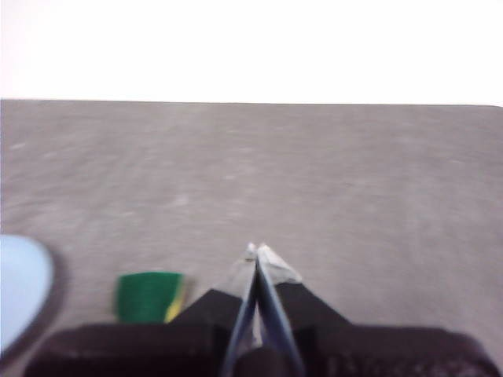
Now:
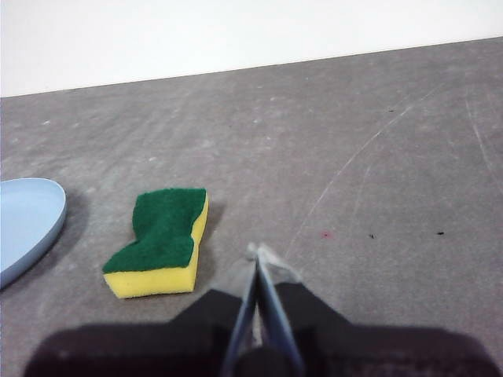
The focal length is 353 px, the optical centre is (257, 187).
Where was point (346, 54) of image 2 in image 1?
[316, 101]
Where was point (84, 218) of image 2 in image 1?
[65, 283]
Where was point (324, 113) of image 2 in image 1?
[291, 177]
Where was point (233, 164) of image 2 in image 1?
[206, 231]
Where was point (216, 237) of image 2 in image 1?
hidden
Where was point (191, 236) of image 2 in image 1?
hidden
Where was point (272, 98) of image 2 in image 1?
[245, 149]
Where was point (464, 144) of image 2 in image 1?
[404, 235]
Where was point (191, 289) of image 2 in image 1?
out of view
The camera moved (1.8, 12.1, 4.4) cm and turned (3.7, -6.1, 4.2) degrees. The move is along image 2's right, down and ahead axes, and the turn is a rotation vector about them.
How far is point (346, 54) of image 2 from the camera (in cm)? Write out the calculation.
Match in image 1: (316, 101)
Lens distortion: small
Corrected for the turn = (316, 101) rotated by (-3.7, 6.1, -4.2) degrees = (349, 118)
Parallax in y = 118 − 54 = 64 px
Pixels from centre = 118 − 187 = -69 px
Depth = (focal length × move down − pixels from centre × move ahead) / parallax = (353 × 12.1 − (-69) × 4.4) / 64 = (4271.3 − (-303.6)) / 64 = 4574.9 / 64 = 71.5 cm
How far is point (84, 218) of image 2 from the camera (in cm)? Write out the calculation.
Match in image 1: (65, 283)
Lens distortion: small
Corrected for the turn = (65, 283) rotated by (-3.7, 6.1, -4.2) degrees = (116, 315)
Parallax in y = 315 − 218 = 97 px
Pixels from centre = 315 − 187 = 128 px
Depth = (focal length × move down − pixels from centre × move ahead) / parallax = (353 × 12.1 − 128 × 4.4) / 97 = (4271.3 − 563.2) / 97 = 3708.1 / 97 = 38.2 cm
